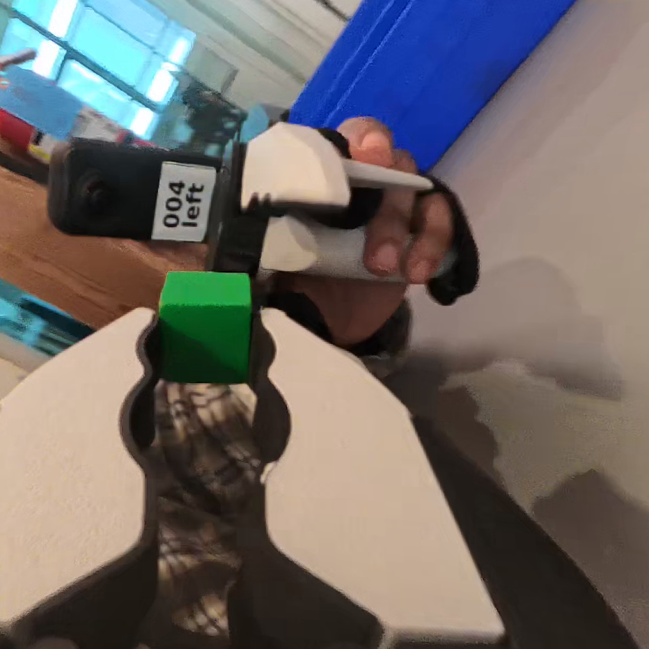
Relative to the camera, the surface at (613, 547) sits at a depth of 227 millimeters.
The surface at (454, 381) sits 348 millimeters from the camera.
Of the surface at (395, 101) and the surface at (282, 491), the one sitting further away is the surface at (395, 101).
The distance from the camera to the surface at (1, 626) is 53 millimeters.
Measured in 3D, the distance from the surface at (282, 491) to the surface at (454, 381) is 280 millimeters.
For the surface at (72, 437) versus the surface at (404, 55), the deeper object is the surface at (404, 55).
